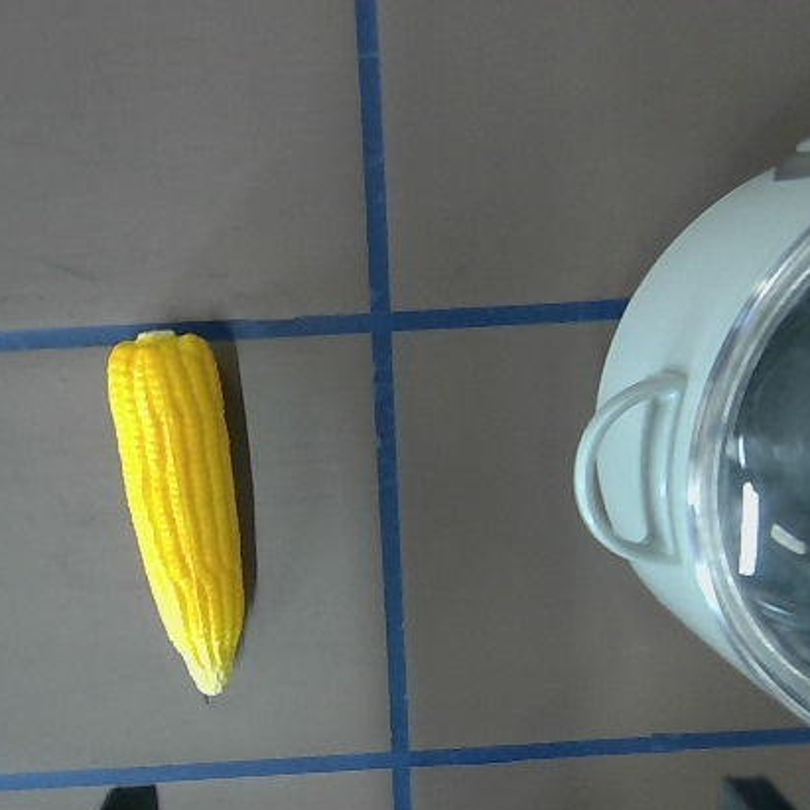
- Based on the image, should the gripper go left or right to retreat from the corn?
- right
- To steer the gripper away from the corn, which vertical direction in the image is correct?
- down
